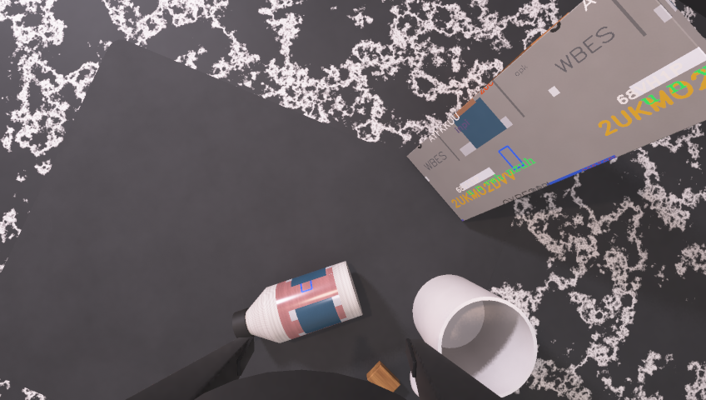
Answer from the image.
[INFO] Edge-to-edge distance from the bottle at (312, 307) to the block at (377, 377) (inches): 2.6
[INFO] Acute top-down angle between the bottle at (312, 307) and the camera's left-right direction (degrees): 18
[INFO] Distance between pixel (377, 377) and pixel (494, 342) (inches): 5.2
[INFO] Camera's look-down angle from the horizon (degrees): 87
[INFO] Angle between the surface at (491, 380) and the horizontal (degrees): 90
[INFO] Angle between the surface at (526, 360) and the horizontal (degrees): 90
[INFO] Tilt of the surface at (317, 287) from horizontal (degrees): 35
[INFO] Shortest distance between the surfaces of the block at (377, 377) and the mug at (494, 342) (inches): 1.1
